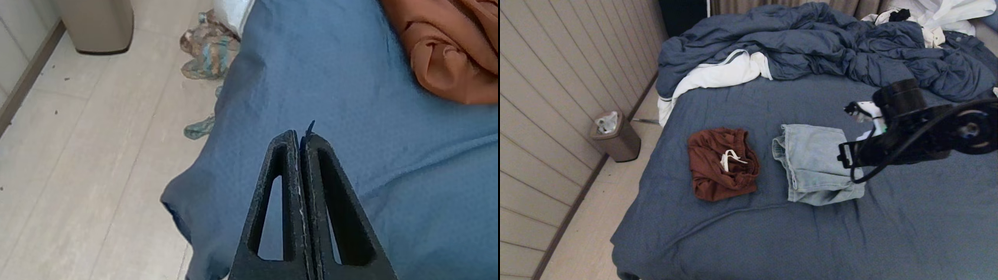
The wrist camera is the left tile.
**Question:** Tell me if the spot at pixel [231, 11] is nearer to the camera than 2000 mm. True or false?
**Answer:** True.

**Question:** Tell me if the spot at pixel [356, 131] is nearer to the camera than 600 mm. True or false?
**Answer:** True.

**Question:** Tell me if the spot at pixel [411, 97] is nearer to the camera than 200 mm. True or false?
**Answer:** False.

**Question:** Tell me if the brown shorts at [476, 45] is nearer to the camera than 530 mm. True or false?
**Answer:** True.

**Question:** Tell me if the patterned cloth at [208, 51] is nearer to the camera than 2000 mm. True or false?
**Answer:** True.

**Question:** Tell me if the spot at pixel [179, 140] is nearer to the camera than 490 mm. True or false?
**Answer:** False.

